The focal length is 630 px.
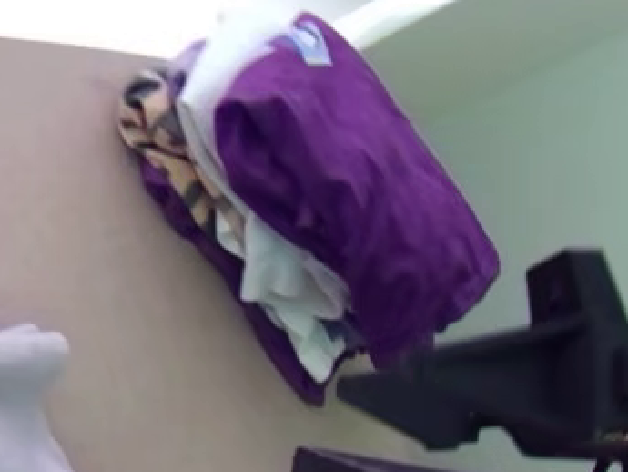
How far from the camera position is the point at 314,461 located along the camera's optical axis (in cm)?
9.2

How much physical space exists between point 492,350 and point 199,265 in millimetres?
302

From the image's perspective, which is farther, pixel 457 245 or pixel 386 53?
pixel 386 53

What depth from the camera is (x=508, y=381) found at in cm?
26.3

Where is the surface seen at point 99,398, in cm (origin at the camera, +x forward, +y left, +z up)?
(37.9, 13.7, -10.5)

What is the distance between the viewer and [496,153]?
6.154 feet

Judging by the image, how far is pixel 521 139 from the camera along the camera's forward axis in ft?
6.00

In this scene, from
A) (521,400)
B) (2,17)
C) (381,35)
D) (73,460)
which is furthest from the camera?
(381,35)

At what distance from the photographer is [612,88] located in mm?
1690

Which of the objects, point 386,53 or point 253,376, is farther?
point 386,53

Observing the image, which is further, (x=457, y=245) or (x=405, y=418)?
(x=457, y=245)

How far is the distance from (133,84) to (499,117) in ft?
5.22

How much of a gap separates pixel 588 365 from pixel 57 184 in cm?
35.1

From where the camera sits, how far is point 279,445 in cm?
52.1

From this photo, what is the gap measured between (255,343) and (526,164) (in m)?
1.50

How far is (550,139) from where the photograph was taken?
178.6 centimetres

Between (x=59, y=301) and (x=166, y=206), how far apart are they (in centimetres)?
13.4

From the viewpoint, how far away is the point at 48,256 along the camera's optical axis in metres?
0.38

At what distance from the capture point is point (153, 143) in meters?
0.47

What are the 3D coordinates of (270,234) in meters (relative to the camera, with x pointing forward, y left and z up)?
(0.476, 0.033, 0.001)

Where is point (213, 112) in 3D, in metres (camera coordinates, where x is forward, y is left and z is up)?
(0.397, 0.062, 0.080)

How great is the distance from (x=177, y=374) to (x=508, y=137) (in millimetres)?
1622

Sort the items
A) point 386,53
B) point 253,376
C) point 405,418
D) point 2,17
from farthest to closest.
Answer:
point 386,53, point 253,376, point 2,17, point 405,418
